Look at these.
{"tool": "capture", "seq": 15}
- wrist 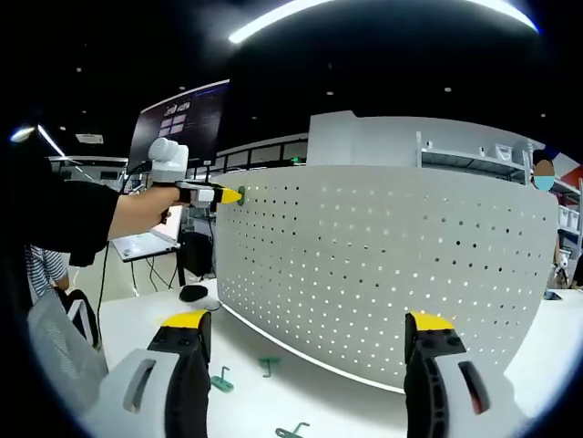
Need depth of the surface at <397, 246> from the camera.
The surface at <397, 246> sits about 23.5 cm away.
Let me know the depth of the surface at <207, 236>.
About 249.1 cm.
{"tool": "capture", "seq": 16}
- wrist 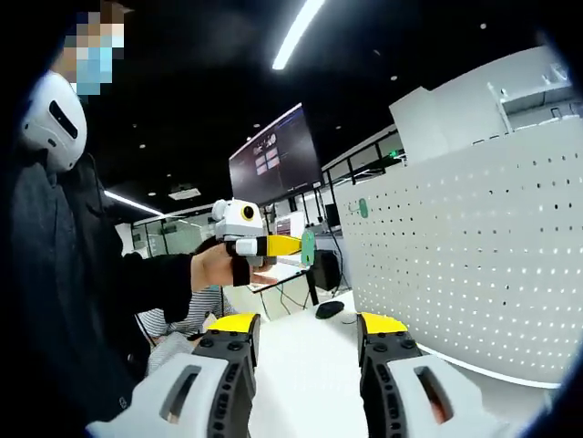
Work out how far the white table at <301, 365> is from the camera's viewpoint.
35.3 cm from the camera.
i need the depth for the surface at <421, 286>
It's about 29.5 cm away.
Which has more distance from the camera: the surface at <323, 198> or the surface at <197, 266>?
The surface at <323, 198> sits farther back.
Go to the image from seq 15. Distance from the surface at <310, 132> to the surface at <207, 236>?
Around 230.2 cm, point to point.
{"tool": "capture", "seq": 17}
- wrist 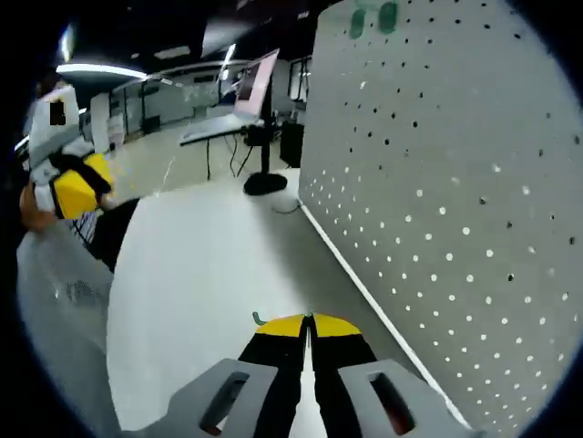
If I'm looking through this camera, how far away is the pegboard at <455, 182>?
Somewhere near 10.3 cm.
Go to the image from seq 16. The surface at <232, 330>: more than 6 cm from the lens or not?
Yes
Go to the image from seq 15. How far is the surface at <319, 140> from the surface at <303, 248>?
About 294.0 cm, straight-line.
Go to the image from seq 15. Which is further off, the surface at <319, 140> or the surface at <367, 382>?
The surface at <319, 140> is the farther one.
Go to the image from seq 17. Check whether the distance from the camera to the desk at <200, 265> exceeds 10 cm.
Yes
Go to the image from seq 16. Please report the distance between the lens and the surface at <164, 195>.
422.5 cm from the camera.
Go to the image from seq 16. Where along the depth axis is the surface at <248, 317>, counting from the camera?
Roughly 9.7 cm from the viewpoint.
